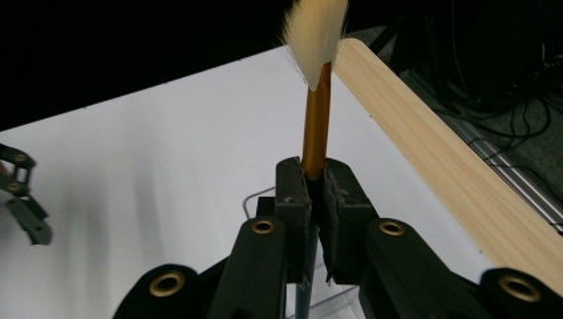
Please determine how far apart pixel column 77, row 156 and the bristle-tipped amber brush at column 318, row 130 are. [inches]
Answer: 15.8
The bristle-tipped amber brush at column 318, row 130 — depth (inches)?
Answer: 3.6
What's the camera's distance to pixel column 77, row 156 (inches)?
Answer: 14.9
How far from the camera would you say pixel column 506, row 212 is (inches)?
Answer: 12.6
